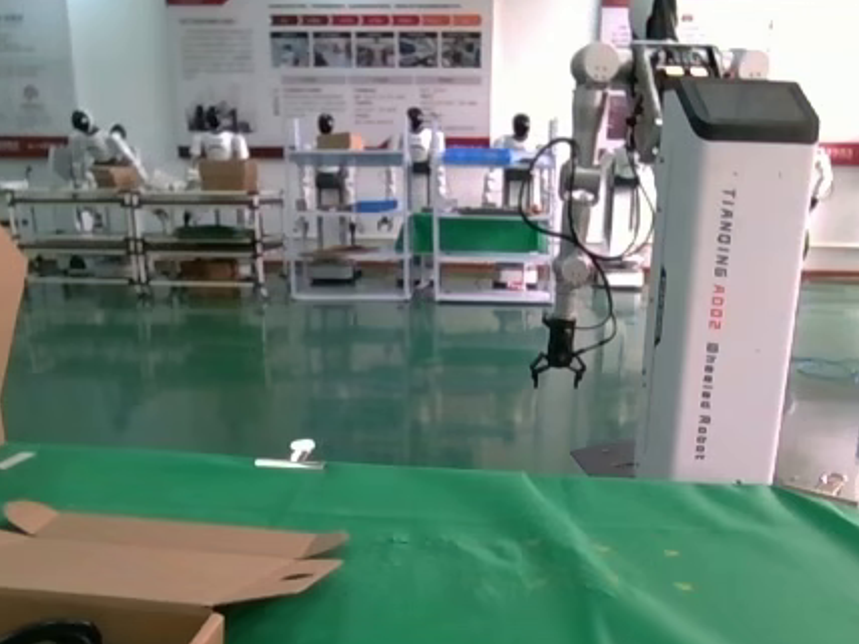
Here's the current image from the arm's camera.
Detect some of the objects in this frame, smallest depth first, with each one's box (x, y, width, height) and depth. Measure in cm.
1. open brown cardboard box: [197, 158, 62, 35]; 536.3 cm
2. open brown cardboard box: [92, 165, 50, 26]; 548.0 cm
3. white metal shelf: [283, 120, 130, 183]; 578.3 cm

